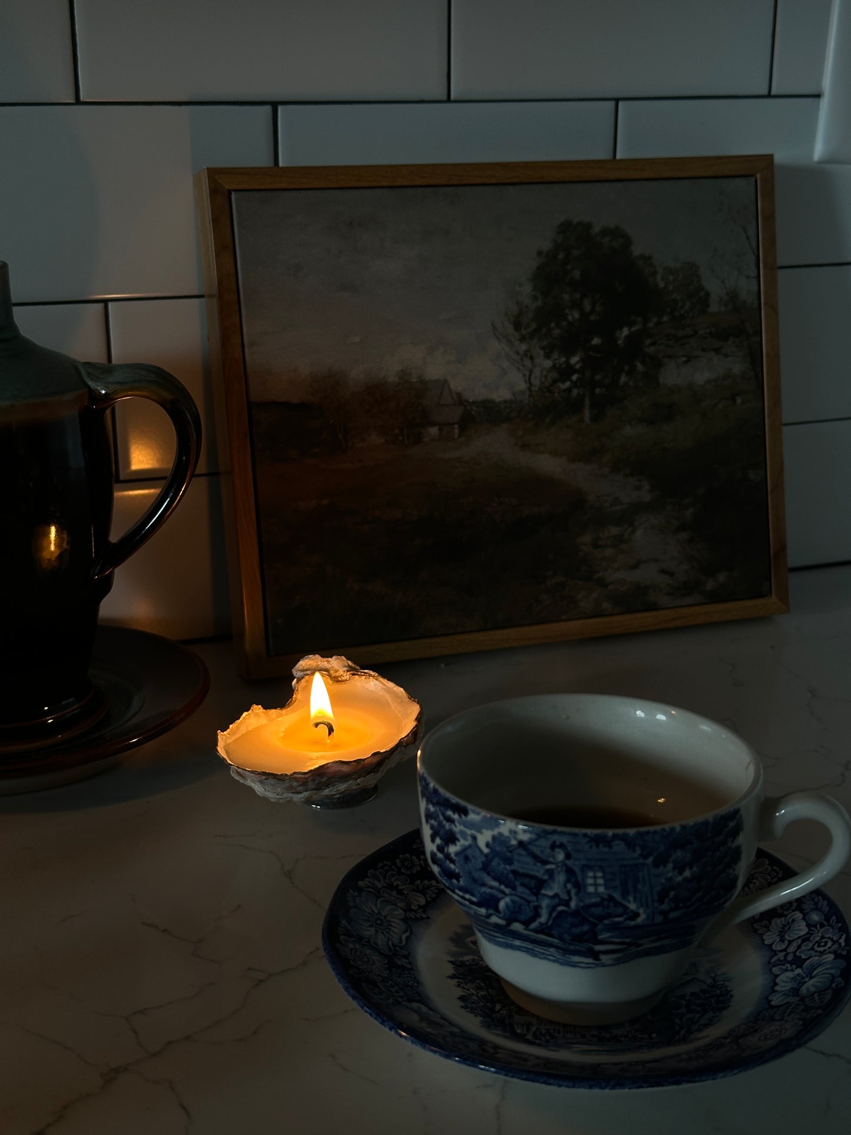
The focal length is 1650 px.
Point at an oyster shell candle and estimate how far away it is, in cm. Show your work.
Location: (324, 737)
Edges: (232, 766), (417, 705)
Apparent span = √((417 − 232)² + (766 − 705)²) = 195 px
Real span ≈ 7.0 cm
Distance = focal length × real span ÷ apparent span = 1650 × 7.0 ÷ 195 = 59.2 cm
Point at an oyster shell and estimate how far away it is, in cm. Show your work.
Location: (328, 772)
Edges: (235, 777), (419, 704)
Apparent span = √((419 − 235)² + (777 − 704)²) = 198 px
Real span ≈ 6.7 cm
Distance = focal length × real span ÷ apparent span = 1650 × 6.7 ÷ 198 = 55.8 cm
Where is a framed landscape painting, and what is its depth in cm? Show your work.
Location: (493, 402)
Edges: (220, 424), (778, 379)
Apparent span = √((778 − 220)² + (424 − 379)²) = 560 px
Real span ≈ 23.1 cm
Distance = focal length × real span ÷ apparent span = 1650 × 23.1 ÷ 560 = 68.1 cm
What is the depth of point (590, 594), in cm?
70.4
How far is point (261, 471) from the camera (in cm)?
65.4
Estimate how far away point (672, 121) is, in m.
0.72
